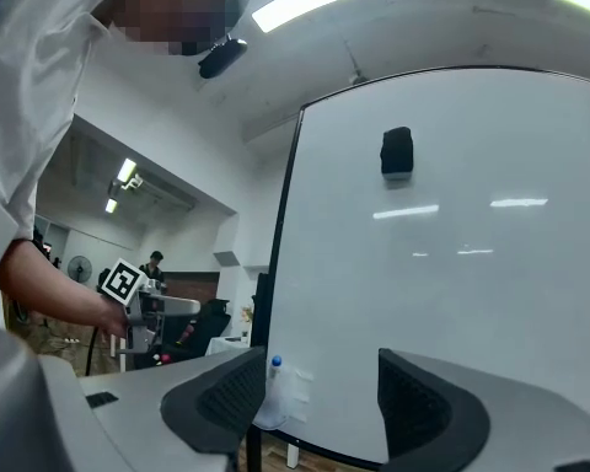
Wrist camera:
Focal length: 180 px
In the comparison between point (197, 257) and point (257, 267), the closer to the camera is point (257, 267).
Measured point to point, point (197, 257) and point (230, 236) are 113 cm apart.
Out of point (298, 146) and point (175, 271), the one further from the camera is point (175, 271).
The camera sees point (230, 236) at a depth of 230 cm.
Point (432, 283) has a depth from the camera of 22 cm.
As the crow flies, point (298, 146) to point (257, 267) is 189 cm.
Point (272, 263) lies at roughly 39 cm from the camera.
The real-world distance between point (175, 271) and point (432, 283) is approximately 401 cm.
